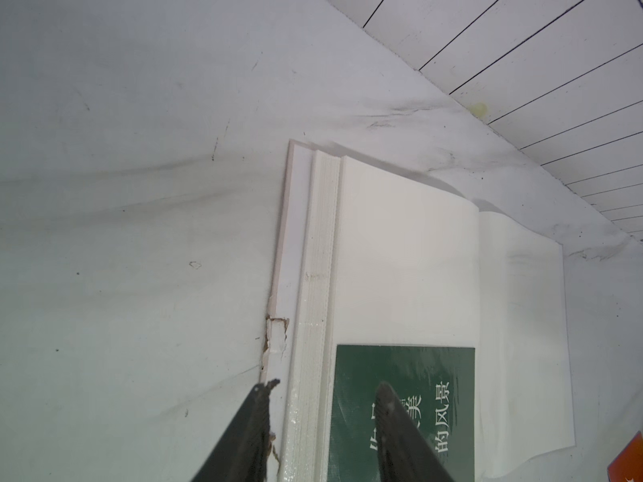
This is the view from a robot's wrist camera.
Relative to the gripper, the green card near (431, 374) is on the right.
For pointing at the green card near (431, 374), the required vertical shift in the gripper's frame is down.
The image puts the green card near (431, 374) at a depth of 8.4 inches.
